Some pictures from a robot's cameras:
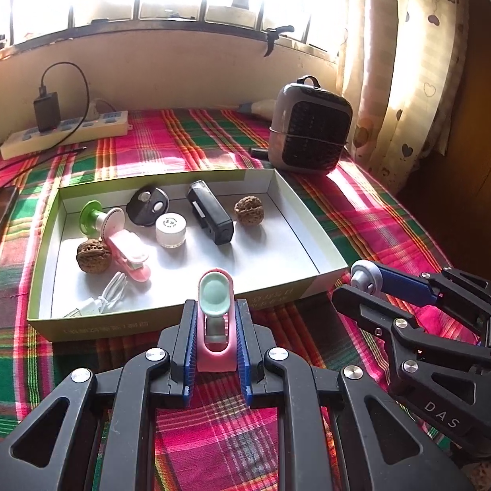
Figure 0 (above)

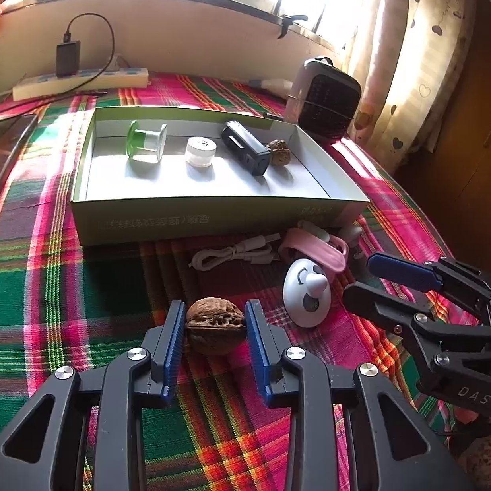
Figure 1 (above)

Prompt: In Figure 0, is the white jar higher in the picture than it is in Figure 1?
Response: no

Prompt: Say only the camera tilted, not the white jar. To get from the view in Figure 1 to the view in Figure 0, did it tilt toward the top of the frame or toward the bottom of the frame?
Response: toward the top of the frame

